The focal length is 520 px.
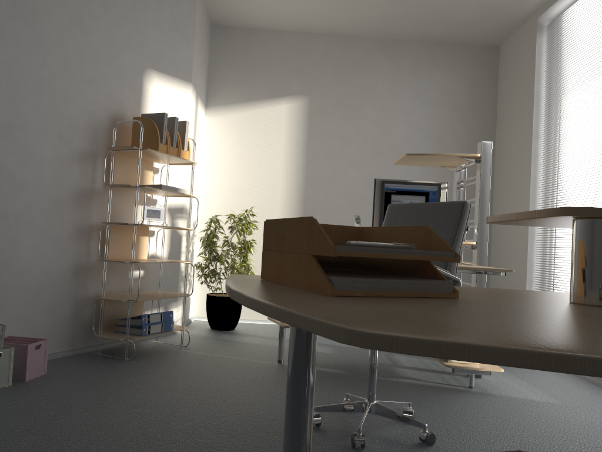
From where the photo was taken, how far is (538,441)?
2.30 m

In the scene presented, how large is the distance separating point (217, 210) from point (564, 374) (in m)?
3.35

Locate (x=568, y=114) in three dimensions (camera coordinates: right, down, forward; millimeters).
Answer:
(2141, -891, 4168)

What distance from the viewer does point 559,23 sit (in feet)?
14.4

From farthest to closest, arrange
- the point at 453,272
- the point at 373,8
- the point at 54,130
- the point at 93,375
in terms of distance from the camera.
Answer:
the point at 373,8, the point at 54,130, the point at 93,375, the point at 453,272

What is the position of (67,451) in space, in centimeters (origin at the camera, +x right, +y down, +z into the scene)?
(-86, 82, 191)

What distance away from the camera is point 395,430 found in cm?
233

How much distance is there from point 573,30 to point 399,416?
3.54 metres

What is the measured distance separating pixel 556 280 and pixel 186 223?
321 centimetres

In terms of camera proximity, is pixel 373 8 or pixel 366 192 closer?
pixel 373 8

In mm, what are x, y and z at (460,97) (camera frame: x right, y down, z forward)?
(1645, -1329, 5393)

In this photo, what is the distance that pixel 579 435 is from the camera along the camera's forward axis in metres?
2.41

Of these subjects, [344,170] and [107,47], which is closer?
[107,47]

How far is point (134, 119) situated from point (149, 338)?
66.0 inches

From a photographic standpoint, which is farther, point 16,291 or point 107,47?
point 107,47

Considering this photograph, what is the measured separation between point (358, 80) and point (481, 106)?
130 cm

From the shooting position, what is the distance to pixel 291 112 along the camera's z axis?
5.32 metres

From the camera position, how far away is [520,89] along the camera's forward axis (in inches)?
192

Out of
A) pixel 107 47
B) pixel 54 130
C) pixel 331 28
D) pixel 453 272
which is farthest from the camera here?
pixel 331 28

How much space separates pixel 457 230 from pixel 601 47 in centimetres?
243

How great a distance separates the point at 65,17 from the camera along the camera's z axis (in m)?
3.30

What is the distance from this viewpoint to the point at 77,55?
339cm

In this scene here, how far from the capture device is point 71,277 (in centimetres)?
341
